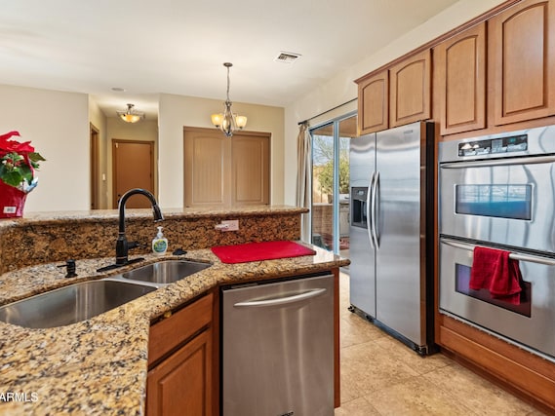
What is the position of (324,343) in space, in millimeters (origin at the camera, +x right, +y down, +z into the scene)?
(228, 660, 1521)

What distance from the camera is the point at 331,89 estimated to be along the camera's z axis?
411 cm

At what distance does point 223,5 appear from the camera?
8.16 feet

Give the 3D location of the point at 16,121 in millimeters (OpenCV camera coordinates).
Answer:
(-3635, -1207, 4377)

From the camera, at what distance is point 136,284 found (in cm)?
131

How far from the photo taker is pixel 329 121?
424 centimetres

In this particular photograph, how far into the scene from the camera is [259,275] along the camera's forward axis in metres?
1.37

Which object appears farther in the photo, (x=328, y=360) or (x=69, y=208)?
(x=69, y=208)

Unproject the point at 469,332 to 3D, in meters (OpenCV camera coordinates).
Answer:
(1.25, 0.81, 2.02)

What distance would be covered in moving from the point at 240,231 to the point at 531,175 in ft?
5.40

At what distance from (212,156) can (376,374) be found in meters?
4.13

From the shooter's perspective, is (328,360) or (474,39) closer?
(328,360)

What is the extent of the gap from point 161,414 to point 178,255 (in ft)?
2.56

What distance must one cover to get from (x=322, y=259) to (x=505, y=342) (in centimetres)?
124

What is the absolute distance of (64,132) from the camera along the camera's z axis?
460cm

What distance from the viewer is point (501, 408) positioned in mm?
1729

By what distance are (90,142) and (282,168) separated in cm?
309

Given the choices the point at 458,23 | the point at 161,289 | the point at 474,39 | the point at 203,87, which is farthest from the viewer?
the point at 203,87

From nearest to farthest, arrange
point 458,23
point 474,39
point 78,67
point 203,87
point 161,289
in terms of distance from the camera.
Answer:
point 161,289 → point 474,39 → point 458,23 → point 78,67 → point 203,87

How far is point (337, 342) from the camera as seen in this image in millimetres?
1587

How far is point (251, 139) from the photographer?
550 centimetres

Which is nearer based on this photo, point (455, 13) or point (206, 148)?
point (455, 13)

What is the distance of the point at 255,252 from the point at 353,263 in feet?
5.08
